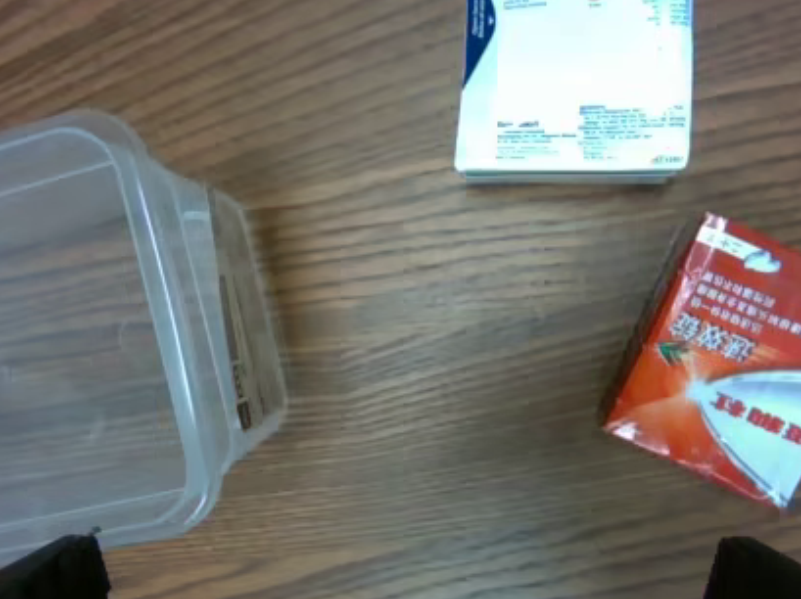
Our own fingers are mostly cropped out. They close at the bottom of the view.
Lining my fingers up with the white box at pixel column 574, row 98 takes a sideways move of 6.0cm to the right.
To be in line with the container at pixel column 18, row 276, the fingertips should slide 18.9cm to the left.
For pointing at the white box at pixel column 574, row 98, the required shift in the wrist image is up.
